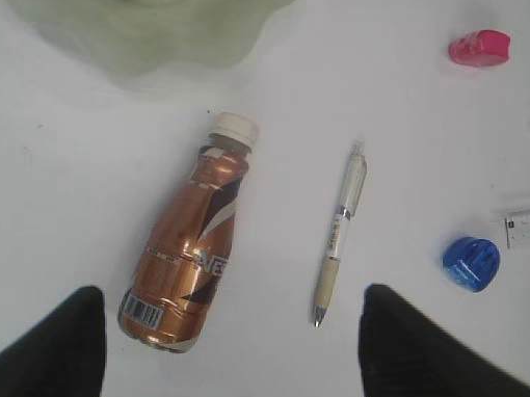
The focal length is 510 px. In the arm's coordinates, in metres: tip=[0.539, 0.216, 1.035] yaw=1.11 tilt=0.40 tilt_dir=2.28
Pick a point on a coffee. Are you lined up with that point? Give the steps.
Coffee: pixel (190, 257)
Going straight down, the gripper lands at: (174, 236)
Gap right in the image ≈ 0.010 m
Gap up in the image ≈ -0.013 m
Image right, in the arm's axes = (cos(yaw), sin(yaw)) = (cos(1.11), sin(1.11)) = (0.445, 0.896)
Image up, in the arm's axes = (-sin(yaw), cos(yaw)) = (-0.896, 0.445)
Move = gap right × image right + gap up × image up = 0.010 × (0.445, 0.896) + (-0.013) × (-0.896, 0.445) = (0.016, 0.003) m
New position = tip + move = (0.539, 0.216) + (0.016, 0.003) = (0.555, 0.219) m
Distance to move = √(0.016² + 0.003²) = 0.016 m
Lined up (within 0.02 m)? 0.016 < 0.02, so yes
